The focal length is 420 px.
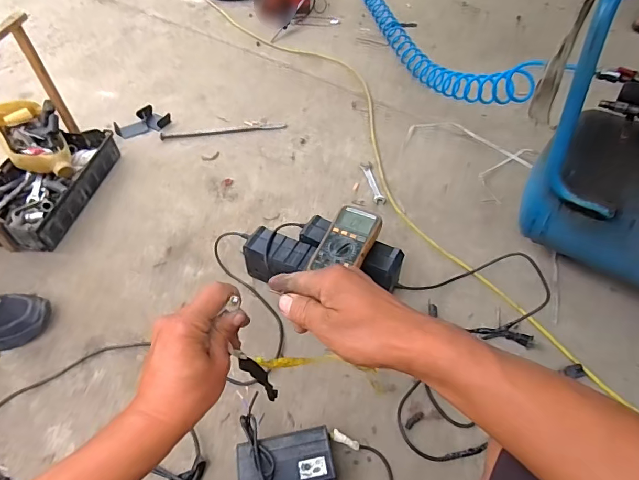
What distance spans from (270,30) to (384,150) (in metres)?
0.66

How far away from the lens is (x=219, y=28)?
144.8 centimetres

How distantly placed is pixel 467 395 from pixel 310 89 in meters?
1.09

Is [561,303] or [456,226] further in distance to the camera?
[456,226]

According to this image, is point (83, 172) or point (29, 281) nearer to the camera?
point (29, 281)

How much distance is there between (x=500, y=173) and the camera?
980mm

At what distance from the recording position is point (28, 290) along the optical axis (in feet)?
2.72

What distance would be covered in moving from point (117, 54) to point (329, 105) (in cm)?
73.9

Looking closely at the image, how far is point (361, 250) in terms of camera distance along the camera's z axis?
2.430 ft

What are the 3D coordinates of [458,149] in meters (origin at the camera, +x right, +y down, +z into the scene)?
(0.346, -0.225, 1.045)

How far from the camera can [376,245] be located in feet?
2.62

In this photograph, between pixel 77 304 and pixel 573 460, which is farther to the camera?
pixel 77 304

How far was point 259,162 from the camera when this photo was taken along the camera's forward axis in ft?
3.49

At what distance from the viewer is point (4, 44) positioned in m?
1.33

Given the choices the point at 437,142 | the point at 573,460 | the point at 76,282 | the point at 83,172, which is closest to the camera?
the point at 573,460

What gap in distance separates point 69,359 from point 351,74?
1033 millimetres

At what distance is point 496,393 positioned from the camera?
0.29 metres

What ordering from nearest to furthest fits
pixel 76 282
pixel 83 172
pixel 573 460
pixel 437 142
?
pixel 573 460, pixel 76 282, pixel 83 172, pixel 437 142

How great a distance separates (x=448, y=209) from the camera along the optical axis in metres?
0.94

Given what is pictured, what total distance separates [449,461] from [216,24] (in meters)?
1.47

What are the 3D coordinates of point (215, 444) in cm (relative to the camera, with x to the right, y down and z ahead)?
(-16.9, 33.2, 68.2)

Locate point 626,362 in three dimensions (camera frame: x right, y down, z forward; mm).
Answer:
(519, 207, 709)

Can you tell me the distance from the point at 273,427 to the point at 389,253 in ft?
1.19
